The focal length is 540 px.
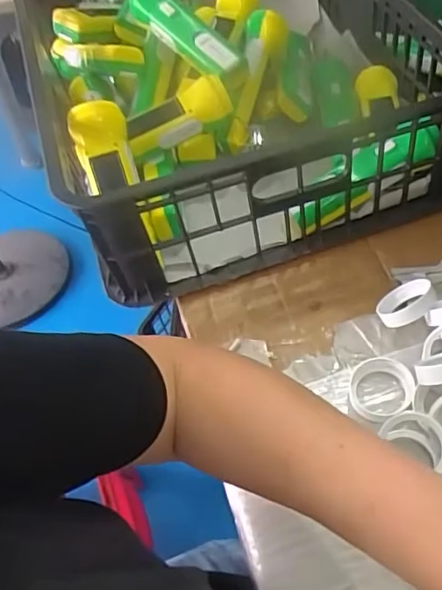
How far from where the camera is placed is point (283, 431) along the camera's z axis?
291mm

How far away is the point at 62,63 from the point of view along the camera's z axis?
73.4 centimetres

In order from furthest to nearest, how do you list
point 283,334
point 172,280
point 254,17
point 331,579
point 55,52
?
point 55,52 → point 254,17 → point 172,280 → point 283,334 → point 331,579

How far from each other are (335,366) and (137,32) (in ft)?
1.606

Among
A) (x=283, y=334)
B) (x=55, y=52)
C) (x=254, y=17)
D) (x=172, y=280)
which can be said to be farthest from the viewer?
(x=55, y=52)

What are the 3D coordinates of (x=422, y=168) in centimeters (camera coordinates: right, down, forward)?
(20.1, -12.4, 51.6)

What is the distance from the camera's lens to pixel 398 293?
474mm

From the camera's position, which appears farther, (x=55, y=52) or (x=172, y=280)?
(x=55, y=52)

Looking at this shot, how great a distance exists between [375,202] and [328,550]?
0.339m

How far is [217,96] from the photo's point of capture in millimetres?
556

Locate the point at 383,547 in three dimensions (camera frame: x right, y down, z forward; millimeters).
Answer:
(79, 122, 243)

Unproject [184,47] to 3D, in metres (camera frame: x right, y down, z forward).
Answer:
(-0.033, -0.265, 0.618)

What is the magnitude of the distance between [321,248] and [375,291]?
0.077 m

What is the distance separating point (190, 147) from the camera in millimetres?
603

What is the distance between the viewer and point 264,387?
1.031 ft

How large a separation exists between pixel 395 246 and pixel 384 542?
342 mm

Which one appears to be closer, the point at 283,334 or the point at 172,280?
the point at 283,334

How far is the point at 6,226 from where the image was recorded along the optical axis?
180.5 centimetres

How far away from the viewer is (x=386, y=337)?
1.532 ft

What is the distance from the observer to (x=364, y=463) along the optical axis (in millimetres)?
263

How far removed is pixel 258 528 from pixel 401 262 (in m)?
0.286

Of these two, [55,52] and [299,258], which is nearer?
[299,258]
